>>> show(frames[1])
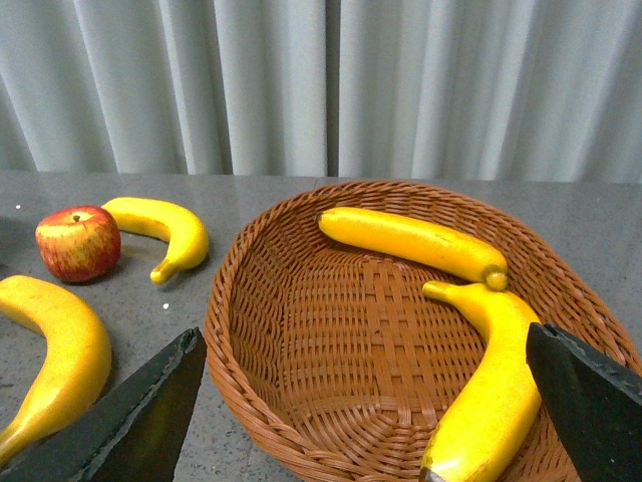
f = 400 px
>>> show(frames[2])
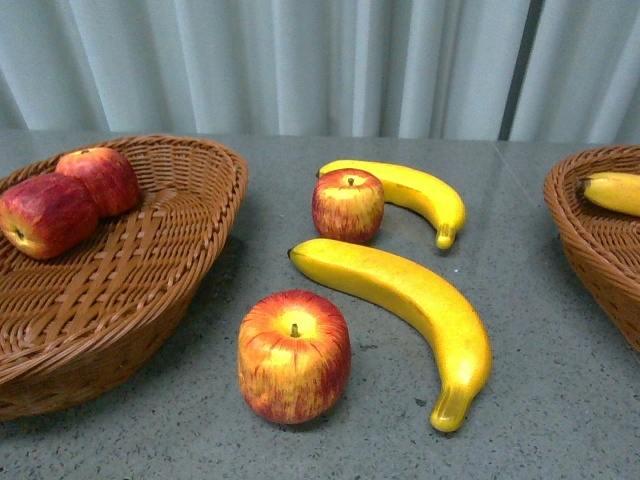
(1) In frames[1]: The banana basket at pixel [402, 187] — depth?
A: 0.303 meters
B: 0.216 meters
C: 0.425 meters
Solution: C
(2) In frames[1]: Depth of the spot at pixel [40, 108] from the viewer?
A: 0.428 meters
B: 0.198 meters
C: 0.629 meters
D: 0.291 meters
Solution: C
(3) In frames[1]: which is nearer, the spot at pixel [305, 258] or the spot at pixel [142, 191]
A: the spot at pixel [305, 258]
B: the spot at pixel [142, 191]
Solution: A
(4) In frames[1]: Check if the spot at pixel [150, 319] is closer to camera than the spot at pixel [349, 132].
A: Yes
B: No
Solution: A
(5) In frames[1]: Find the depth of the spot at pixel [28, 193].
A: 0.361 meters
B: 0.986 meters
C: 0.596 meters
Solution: C
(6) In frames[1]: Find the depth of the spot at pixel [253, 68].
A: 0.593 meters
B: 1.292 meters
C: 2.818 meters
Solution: A
